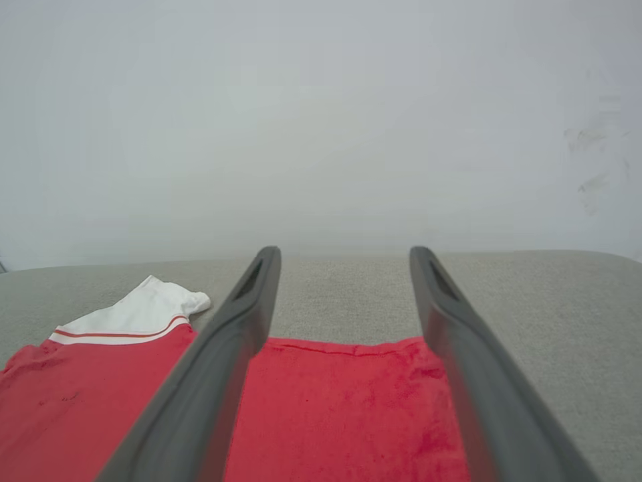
A string stretched from the point at [251, 219] to the point at [205, 359] would measure 61.9 centimeters.
Compared with the point at [477, 444], the point at [83, 368] is farther from the lens by 26.6 centimeters.
The point at [83, 368] and the point at [477, 444] are 38.2 centimeters apart.
